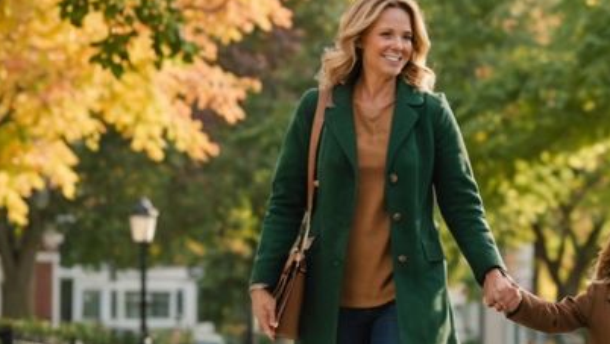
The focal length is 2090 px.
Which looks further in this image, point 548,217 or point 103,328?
point 548,217

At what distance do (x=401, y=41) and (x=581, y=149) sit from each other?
24108mm

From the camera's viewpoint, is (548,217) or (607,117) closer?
(607,117)

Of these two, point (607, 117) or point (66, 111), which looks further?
point (607, 117)

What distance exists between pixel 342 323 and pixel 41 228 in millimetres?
28719

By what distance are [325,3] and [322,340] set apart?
35081 millimetres

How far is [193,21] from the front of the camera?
949 inches

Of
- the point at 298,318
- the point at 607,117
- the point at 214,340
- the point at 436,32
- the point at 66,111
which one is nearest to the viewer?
the point at 298,318

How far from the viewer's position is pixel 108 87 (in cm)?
2356

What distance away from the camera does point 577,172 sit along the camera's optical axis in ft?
157

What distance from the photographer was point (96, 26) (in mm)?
23388

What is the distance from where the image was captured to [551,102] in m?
29.0

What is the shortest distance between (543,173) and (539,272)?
73.5ft

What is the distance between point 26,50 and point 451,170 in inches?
638

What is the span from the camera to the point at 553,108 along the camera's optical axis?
2877 centimetres

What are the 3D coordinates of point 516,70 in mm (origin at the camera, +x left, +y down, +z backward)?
(-3036, -1461, -29944)

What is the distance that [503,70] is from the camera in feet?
101

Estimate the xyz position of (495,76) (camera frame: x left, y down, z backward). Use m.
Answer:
(-2.77, -1.39, -30.36)

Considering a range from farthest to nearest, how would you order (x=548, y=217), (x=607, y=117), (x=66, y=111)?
(x=548, y=217)
(x=607, y=117)
(x=66, y=111)

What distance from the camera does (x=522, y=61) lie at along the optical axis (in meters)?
31.9

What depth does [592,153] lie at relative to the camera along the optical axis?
3792 centimetres

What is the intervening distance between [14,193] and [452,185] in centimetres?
1703

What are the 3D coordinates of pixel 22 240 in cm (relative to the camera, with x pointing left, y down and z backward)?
(482, 117, -3601)
